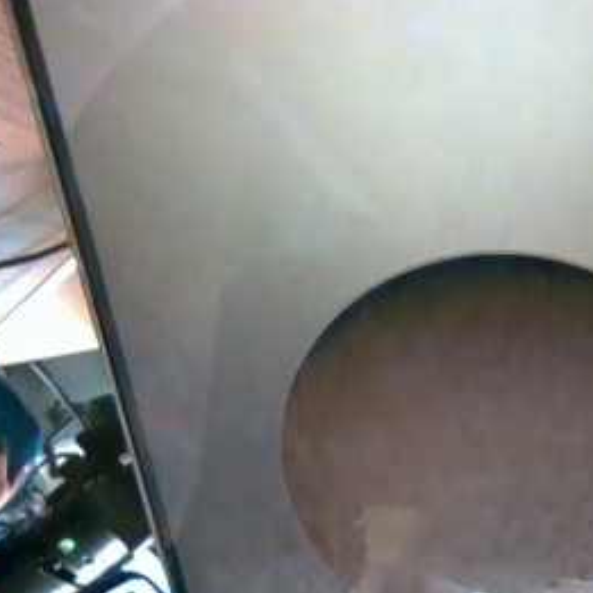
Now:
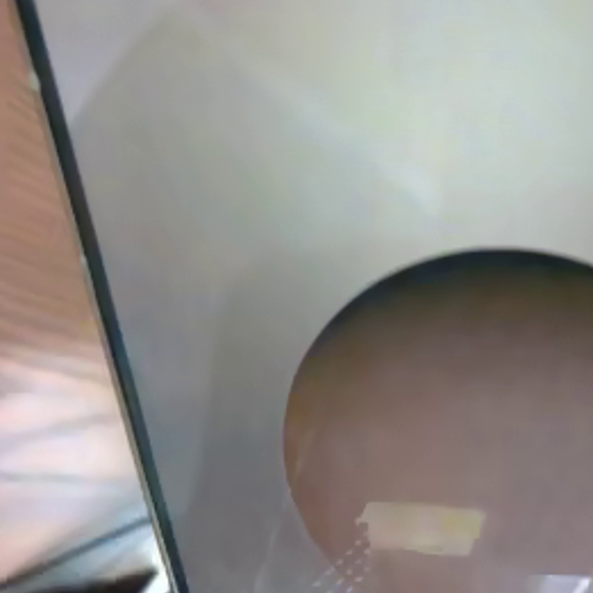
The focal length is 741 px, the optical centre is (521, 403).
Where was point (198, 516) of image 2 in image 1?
moved
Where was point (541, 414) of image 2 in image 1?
moved
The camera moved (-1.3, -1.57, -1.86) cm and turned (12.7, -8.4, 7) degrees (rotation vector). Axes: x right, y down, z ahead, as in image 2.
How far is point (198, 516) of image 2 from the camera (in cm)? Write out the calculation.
Match in image 1: it moved, so can't triangulate
Depth ≈ 7.8 cm
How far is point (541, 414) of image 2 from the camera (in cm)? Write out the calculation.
Match in image 1: it moved, so can't triangulate
Depth ≈ 7.4 cm
